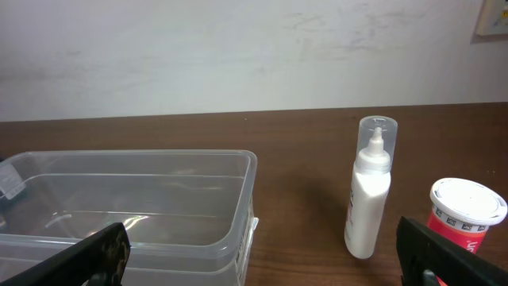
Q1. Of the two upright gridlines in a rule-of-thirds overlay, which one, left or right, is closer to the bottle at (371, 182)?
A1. right

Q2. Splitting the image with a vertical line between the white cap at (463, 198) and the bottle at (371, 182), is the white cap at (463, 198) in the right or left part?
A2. right

